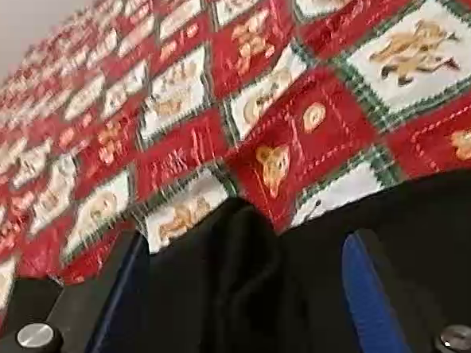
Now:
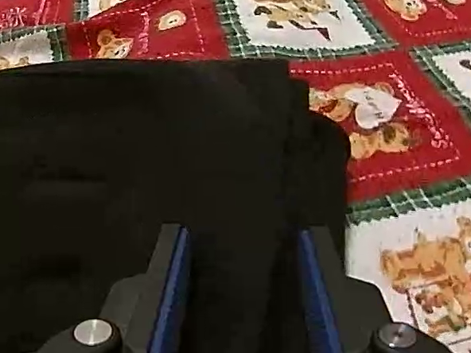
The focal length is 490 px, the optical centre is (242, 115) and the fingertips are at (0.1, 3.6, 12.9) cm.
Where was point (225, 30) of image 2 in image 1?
[363, 108]
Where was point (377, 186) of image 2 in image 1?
out of view
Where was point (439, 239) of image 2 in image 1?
out of view
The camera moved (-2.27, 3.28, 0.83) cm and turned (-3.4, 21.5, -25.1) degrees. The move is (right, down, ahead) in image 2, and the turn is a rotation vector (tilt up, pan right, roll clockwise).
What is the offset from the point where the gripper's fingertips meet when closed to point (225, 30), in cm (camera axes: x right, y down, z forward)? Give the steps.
In image 1: (363, 108)
Lens distortion: small
Corrected for the turn = (363, 108) rotated by (3.4, -21.5, 25.1) degrees = (180, 91)
Shift in y = 91 - 30 = 61 px
Pixels from centre = 91 - 115 = -24 px
Depth = (focal length * move down - pixels from centre * move ahead) / shift = (490 * 3.28 - (-24) * 0.83) / 61 = (1607.2 - (-19.92)) / 61 = 1627.12 / 61 = 26.7 cm
Right of the camera = (x - centre x) * depth / focal length = (225 - 242) * 26.7 / 490 = -0.9 cm
Down from the camera = (y - centre y) * depth / focal length = (30 - 115) * 26.7 / 490 = -4.6 cm
Offset = (right, down, depth) - fingertips = (-0.9, -4.6, 26.7) - (0.1, 3.6, 12.9) = (-1.0, -8.2, 13.8) cm
Between the fingers? no
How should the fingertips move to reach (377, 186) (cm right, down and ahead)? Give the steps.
In image 1: out of view, so can't triangulate
Depth: about 17.9 cm
Right of the camera: about 5.1 cm
Down from the camera: about 2.7 cm
Offset = (right, down, depth) - fingertips = (5.1, 2.7, 17.9) - (0.1, 3.6, 12.9) = (5.0, -0.9, 5.0) cm
Between the fingers? no
